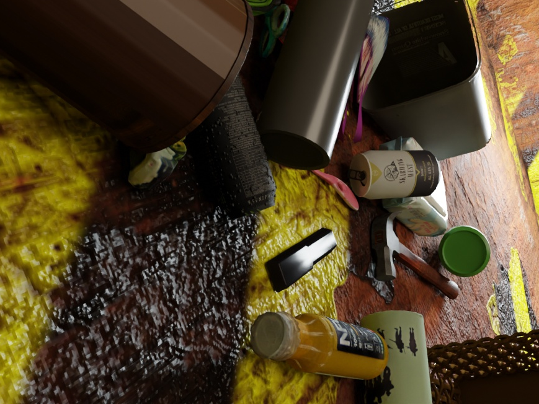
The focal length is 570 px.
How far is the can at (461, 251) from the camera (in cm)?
98.6
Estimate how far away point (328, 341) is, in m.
0.519
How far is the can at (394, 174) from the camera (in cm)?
76.7
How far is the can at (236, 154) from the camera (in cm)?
49.6
